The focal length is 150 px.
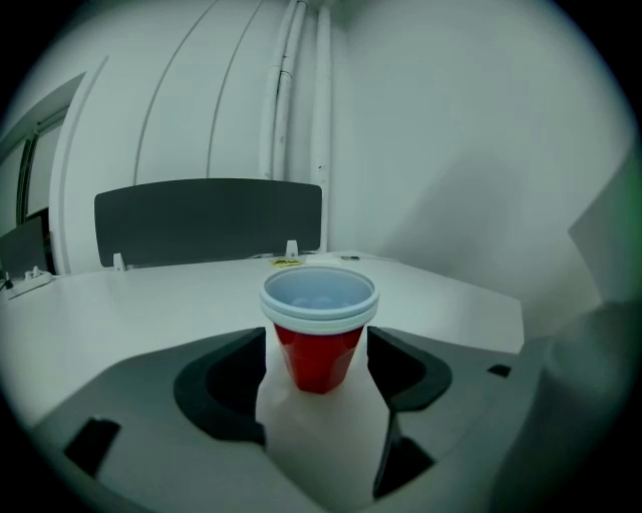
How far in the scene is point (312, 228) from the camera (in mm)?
526

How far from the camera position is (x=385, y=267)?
42.8cm

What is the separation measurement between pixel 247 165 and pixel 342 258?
1.621 feet

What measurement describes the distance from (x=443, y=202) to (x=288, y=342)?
1.853 ft

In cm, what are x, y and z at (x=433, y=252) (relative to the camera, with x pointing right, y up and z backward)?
(38.1, 0.8, -44.7)

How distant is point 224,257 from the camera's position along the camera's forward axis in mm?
419

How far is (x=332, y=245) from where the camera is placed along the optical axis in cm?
75.1

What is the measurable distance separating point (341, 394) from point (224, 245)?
0.464 meters

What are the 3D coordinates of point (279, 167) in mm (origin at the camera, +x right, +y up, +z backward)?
(-150, 313, -486)

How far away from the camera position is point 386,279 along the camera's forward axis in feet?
1.087

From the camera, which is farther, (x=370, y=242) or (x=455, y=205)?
(x=370, y=242)

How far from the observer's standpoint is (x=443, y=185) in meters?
0.386

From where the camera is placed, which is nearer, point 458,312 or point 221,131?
point 458,312

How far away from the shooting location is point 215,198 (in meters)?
0.366

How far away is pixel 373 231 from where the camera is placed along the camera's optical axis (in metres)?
0.683

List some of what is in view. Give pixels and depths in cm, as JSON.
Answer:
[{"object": "cup", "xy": [320, 351], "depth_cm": 7.0}]

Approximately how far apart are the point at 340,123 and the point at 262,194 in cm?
60.7

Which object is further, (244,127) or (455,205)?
(244,127)
